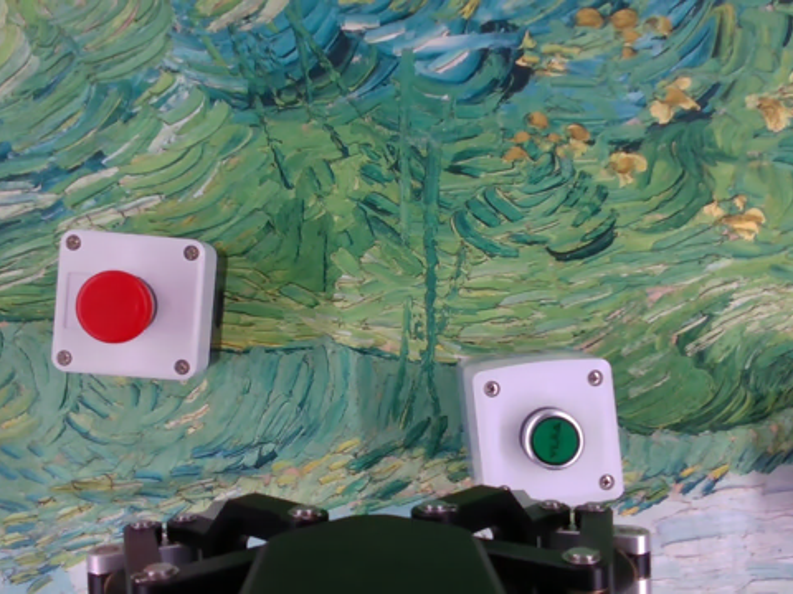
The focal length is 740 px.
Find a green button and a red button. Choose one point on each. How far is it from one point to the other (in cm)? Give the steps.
Green button: at (554, 436), depth ≈ 36.6 cm
Red button: at (116, 299), depth ≈ 35.6 cm
Offset across the image ≈ 22.1 cm
Depth offset = 36.6 - 35.6 = 1.0 cm
Total distance = √(offset across the image² + depth offset²) = √(22.1² + 1.0²) = 22.1 cm
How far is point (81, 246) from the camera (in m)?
0.38
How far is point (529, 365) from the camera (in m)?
0.38
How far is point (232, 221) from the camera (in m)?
0.45
